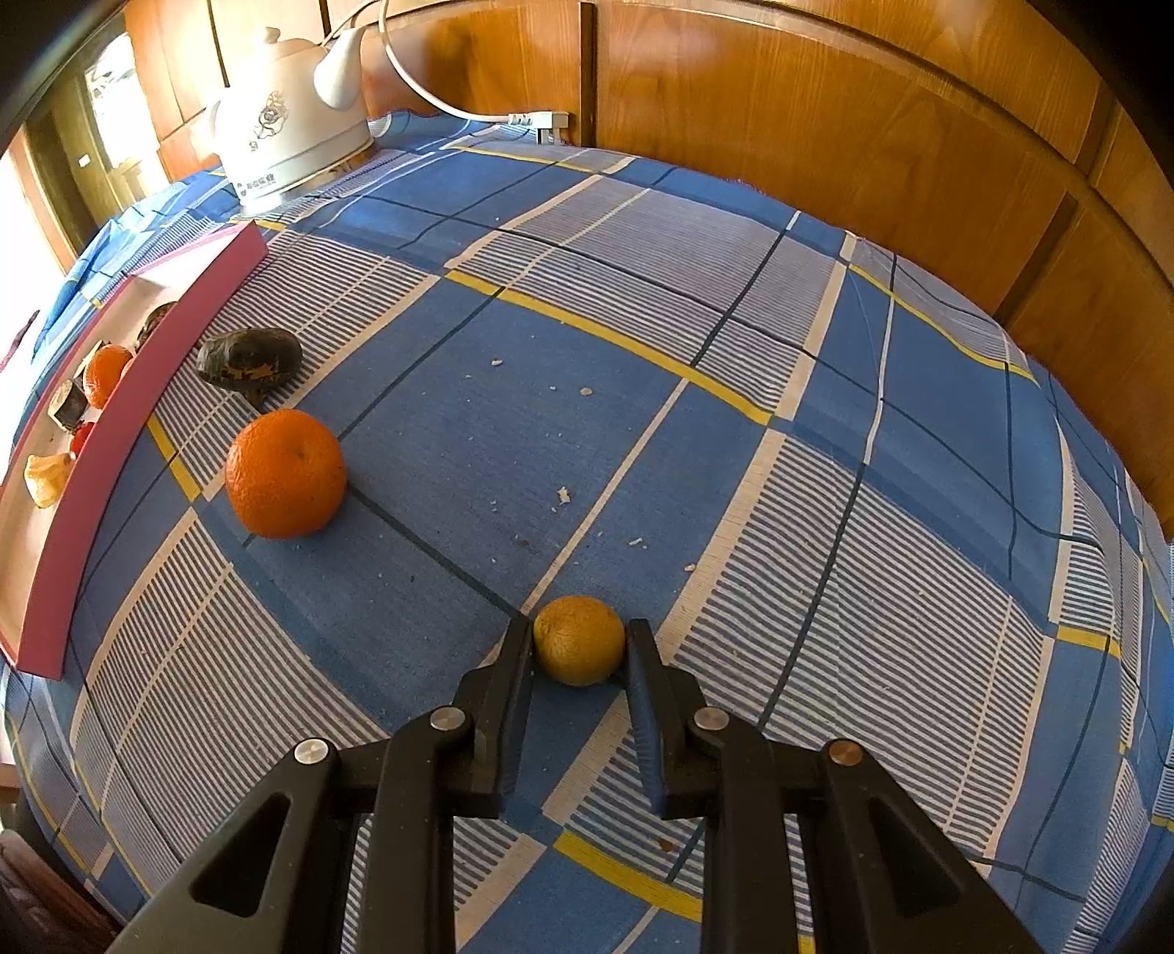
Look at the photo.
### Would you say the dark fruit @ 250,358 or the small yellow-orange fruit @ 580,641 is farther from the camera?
the dark fruit

